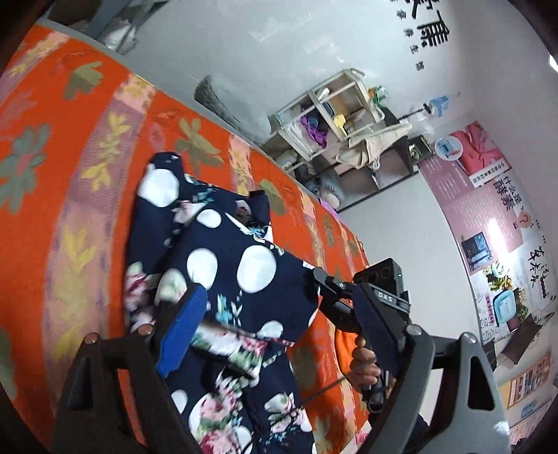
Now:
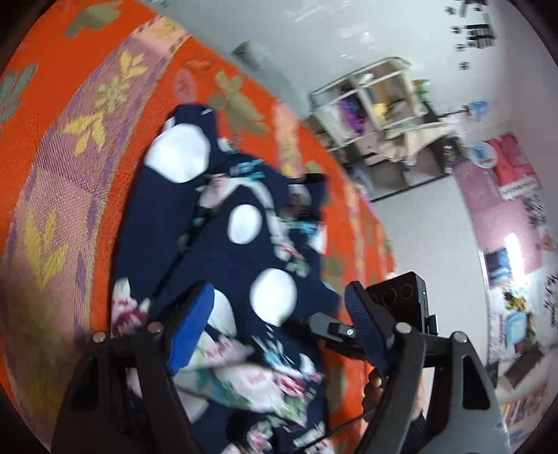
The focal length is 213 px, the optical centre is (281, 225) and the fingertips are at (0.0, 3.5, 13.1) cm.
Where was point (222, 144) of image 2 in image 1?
[188, 178]
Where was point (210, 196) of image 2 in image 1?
[181, 215]
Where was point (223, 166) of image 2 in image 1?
[189, 194]
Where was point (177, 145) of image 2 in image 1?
[157, 183]
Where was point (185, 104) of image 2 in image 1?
[159, 152]
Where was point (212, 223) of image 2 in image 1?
[186, 232]
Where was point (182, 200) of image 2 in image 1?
[164, 217]
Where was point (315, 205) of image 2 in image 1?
[255, 213]
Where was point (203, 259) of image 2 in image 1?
[183, 253]
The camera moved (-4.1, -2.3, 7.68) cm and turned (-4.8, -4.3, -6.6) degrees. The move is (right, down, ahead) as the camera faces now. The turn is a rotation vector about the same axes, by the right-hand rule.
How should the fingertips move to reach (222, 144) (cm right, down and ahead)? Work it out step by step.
In image 1: (188, 178)
Lens distortion: too large to triangulate
Depth ≈ 16.6 cm
Right of the camera ≈ -5.0 cm
Down from the camera ≈ -6.9 cm
From the fingertips = (right, down, depth) - fingertips = (-5.0, -6.9, 16.6) - (0.0, 3.5, 13.1) = (-5.0, -10.4, 3.5) cm
Between the fingers? no
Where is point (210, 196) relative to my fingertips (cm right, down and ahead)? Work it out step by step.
In image 1: (181, 215)
Lens distortion: small
Corrected for the turn = (181, 215) rotated by (4.8, 4.3, 6.6) degrees = (202, 187)
Disparity in y = 187 - 196 = -9 px, too small to triangulate
Depth ≈ 13.7 cm
Right of the camera ≈ -4.8 cm
Down from the camera ≈ -2.0 cm
From the fingertips = (right, down, depth) - fingertips = (-4.8, -2.0, 13.7) - (0.0, 3.5, 13.1) = (-4.8, -5.5, 0.6) cm
Between the fingers? no
